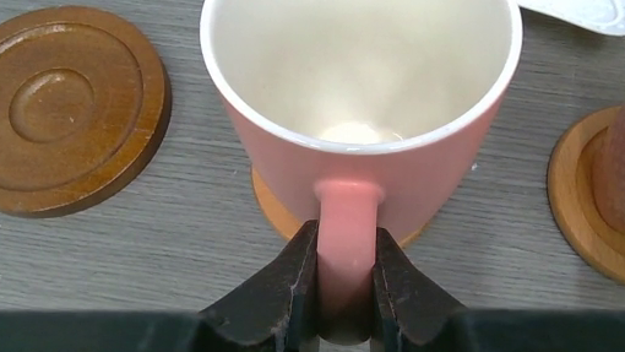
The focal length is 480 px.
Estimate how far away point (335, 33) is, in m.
0.168
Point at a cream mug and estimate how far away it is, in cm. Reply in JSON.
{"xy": [360, 31], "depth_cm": 16.9}
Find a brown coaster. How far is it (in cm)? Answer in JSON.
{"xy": [64, 86], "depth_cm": 23.2}
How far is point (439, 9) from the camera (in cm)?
14.9
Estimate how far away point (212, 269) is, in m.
0.209
